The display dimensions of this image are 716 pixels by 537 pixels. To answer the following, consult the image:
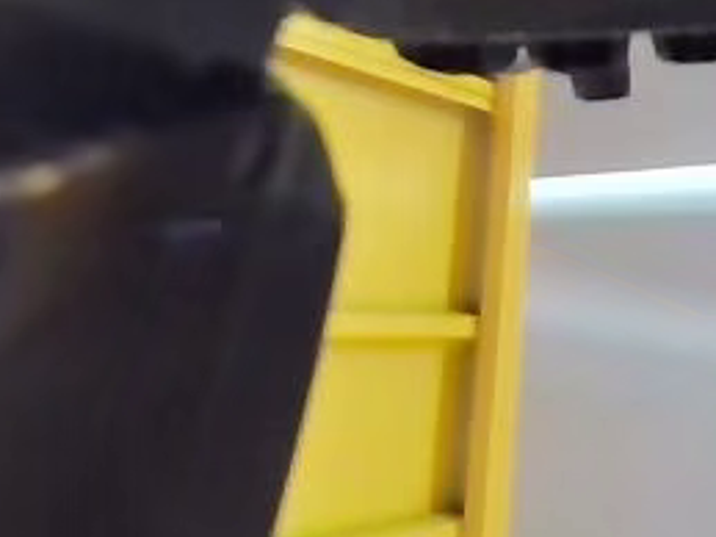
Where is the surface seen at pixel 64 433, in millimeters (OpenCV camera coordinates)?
(-17, 10, 55)

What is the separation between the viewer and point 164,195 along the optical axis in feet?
0.181

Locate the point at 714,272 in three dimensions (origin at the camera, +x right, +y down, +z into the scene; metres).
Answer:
(0.352, 0.008, 0.781)

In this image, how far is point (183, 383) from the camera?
0.060 m

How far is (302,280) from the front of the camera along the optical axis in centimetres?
6.6

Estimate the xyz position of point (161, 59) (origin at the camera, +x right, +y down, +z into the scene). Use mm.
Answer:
(-12, -13, 56)

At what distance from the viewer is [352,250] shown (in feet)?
0.847

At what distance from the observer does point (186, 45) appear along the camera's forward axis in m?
0.058

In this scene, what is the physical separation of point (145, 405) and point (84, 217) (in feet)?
0.044

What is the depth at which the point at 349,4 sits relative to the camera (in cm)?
6.1

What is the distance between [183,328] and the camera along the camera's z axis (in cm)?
5.9

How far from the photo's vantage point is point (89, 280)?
54 millimetres

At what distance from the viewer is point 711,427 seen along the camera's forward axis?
30.28 inches
